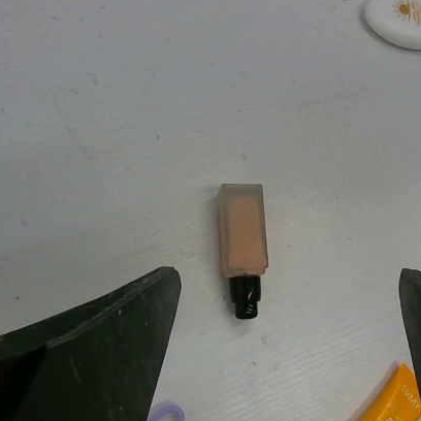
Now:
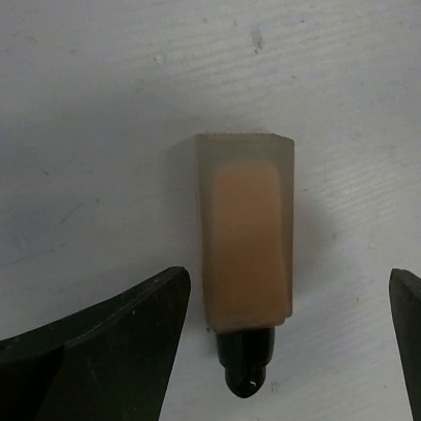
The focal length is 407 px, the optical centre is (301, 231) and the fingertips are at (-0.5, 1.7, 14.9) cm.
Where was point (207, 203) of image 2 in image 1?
[226, 213]
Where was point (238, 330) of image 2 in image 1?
[241, 275]
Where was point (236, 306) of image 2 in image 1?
[240, 260]
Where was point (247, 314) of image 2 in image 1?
[245, 264]
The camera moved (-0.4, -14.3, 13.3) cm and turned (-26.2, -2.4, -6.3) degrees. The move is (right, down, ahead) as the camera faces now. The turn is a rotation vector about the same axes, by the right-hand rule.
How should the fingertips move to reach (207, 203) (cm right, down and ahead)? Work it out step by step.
Same point in image 1: (226, 213)
Lens distortion: small
With the camera's turn undone = (226, 213) rotated by (26.2, 2.4, 6.3) degrees = (248, 0)
Disparity in y = 0 - 203 = -203 px
Pixels from centre = 0 - 231 = -231 px
Depth = (focal length * move down - pixels from centre * move ahead) / disparity = (407 * (-14.3) - (-231) * 13.3) / (-203) = (-5820.1 - (-3072.3)) / (-203) = -2747.8 / (-203) = 13.5 cm
Right of the camera = (x - centre x) * depth / focal length = (207 - 301) * 13.5 / 407 = -3.1 cm
Down from the camera = (y - centre y) * depth / focal length = (203 - 231) * 13.5 / 407 = -0.9 cm
Offset = (right, down, depth) - fingertips = (-3.1, -0.9, 13.5) - (-0.5, 1.7, 14.9) = (-2.6, -2.6, -1.4) cm
Between the fingers? no
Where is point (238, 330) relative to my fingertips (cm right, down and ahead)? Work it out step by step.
Same point in image 1: (241, 275)
Lens distortion: small
With the camera's turn undone = (241, 275) rotated by (26.2, 2.4, 6.3) degrees = (262, 77)
Disparity in y = 77 - 330 = -253 px
Pixels from centre = 77 - 231 = -154 px
Depth = (focal length * move down - pixels from centre * move ahead) / disparity = (407 * (-14.3) - (-154) * 13.3) / (-253) = (-5820.1 - (-2048.2)) / (-253) = -3771.9 / (-253) = 14.9 cm
Right of the camera = (x - centre x) * depth / focal length = (238 - 301) * 14.9 / 407 = -2.3 cm
Down from the camera = (y - centre y) * depth / focal length = (330 - 231) * 14.9 / 407 = 3.6 cm
Offset = (right, down, depth) - fingertips = (-2.3, 3.6, 14.9) - (-0.5, 1.7, 14.9) = (-1.8, 1.9, 0.0) cm
Between the fingers? maybe
